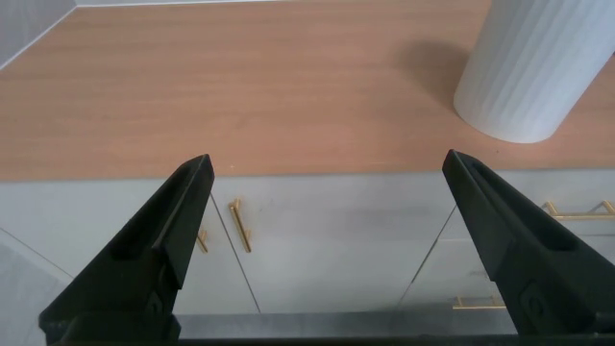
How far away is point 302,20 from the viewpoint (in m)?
0.740

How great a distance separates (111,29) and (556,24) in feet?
2.661

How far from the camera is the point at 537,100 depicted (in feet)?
1.295

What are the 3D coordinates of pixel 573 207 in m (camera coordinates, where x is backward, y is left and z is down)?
(-0.544, -0.475, 0.055)

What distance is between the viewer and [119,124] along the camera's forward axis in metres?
0.473

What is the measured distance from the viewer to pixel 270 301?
919 millimetres

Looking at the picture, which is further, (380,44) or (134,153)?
(380,44)

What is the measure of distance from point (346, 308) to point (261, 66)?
79.2 centimetres

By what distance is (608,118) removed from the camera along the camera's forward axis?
508 mm

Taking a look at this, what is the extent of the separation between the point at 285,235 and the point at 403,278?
1.249ft

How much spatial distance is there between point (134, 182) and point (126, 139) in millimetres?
65

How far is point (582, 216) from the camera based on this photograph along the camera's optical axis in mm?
544

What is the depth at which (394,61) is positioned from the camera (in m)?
0.613

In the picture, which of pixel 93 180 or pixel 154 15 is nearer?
pixel 93 180

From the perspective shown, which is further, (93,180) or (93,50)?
(93,50)

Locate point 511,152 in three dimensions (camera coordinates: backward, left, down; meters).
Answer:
(-0.444, -0.297, -0.034)

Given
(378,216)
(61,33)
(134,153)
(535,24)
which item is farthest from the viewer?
(61,33)

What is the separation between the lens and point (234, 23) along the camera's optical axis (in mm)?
718

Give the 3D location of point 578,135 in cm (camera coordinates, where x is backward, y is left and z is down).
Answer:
(-47.5, -42.4, -6.2)

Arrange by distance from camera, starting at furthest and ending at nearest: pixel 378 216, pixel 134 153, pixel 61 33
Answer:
1. pixel 61 33
2. pixel 378 216
3. pixel 134 153

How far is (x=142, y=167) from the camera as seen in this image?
1.363 feet

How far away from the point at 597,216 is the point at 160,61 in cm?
85.2

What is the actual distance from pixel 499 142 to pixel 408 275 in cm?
44.8
